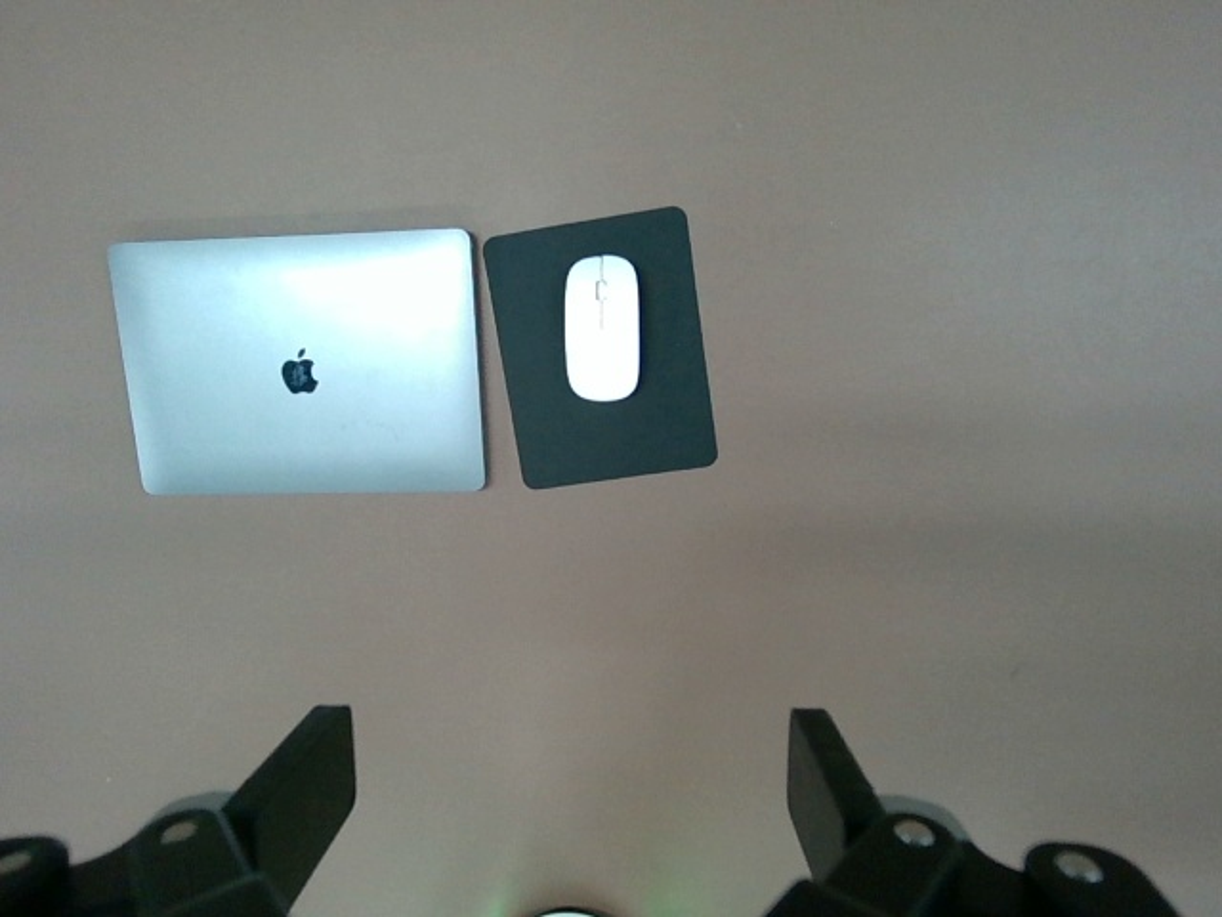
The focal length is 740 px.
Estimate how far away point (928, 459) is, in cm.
60.3
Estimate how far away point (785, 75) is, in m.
0.56
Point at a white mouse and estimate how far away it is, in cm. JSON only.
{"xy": [600, 287], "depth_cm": 57.3}
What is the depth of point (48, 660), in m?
0.68
